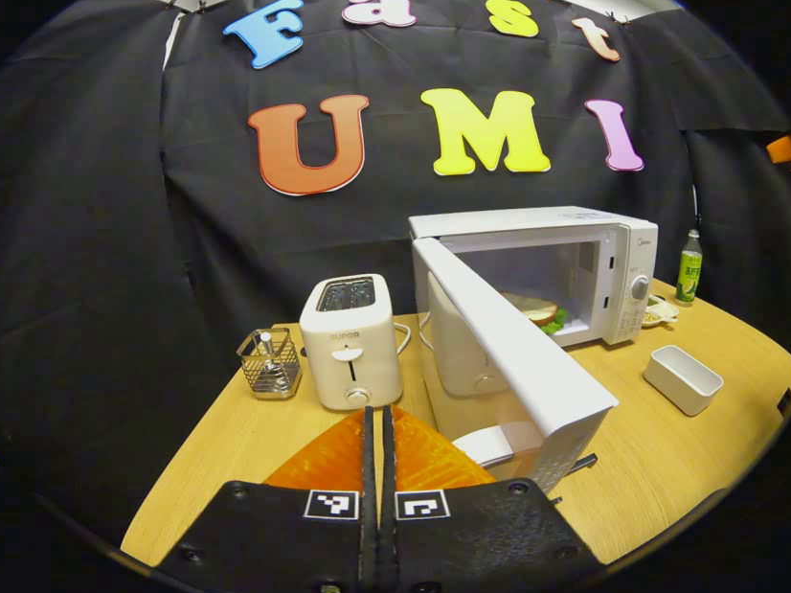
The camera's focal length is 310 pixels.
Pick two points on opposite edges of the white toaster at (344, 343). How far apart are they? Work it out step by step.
Actual span: about 11.3 cm
Opposite edges: (306, 350), (396, 335)
Apparent span = sqrt((396 - 306)^2 + (350 - 335)^2) = 91 px
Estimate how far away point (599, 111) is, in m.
0.654
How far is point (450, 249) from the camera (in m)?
0.380
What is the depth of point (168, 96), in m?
0.537
